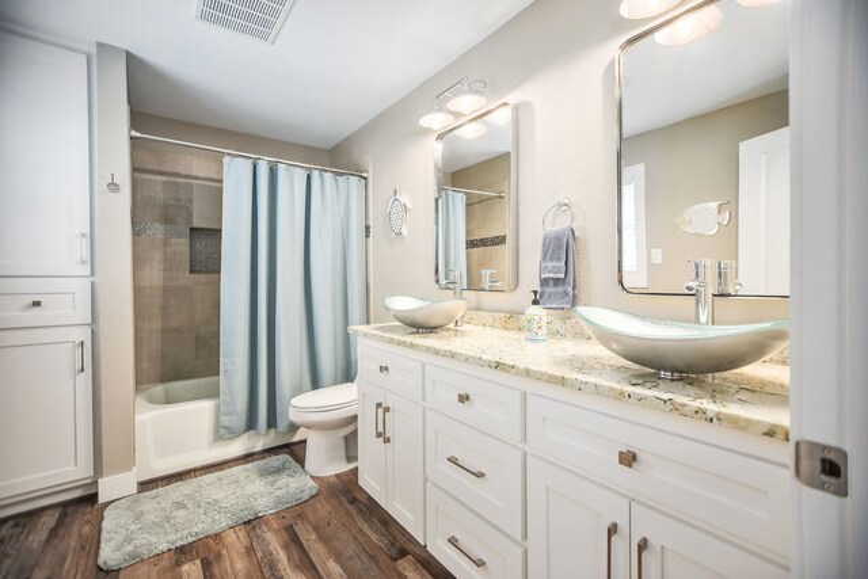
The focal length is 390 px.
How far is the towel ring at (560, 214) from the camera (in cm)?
158.7
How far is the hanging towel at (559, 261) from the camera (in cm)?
154.5
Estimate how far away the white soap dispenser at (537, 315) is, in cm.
148.4
